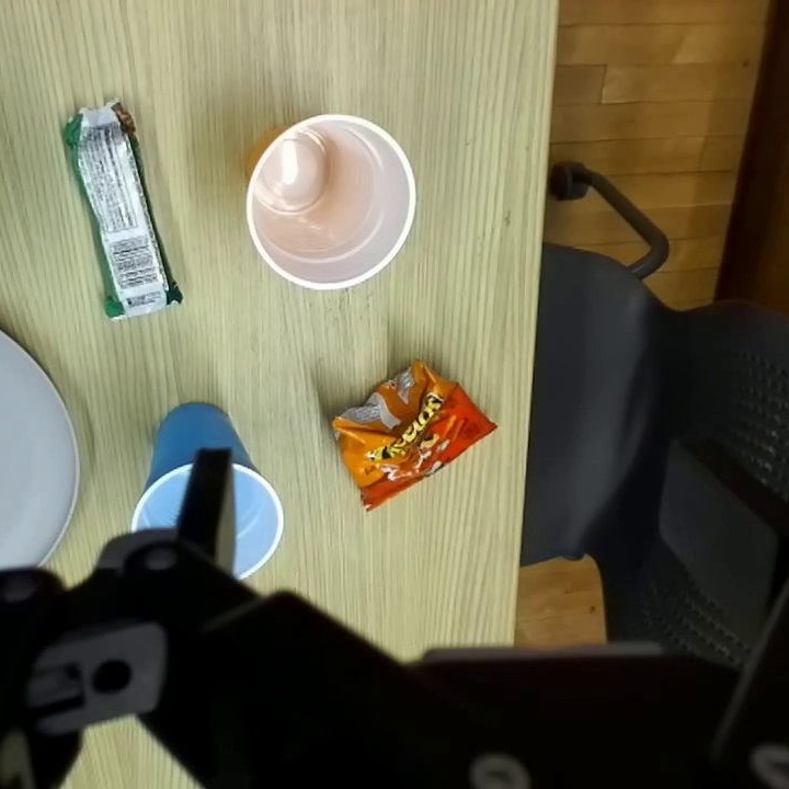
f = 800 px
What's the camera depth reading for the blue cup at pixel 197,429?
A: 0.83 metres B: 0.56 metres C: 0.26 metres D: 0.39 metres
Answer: B
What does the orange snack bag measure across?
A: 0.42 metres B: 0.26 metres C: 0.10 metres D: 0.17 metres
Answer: C
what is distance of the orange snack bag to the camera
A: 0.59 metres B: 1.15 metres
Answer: A
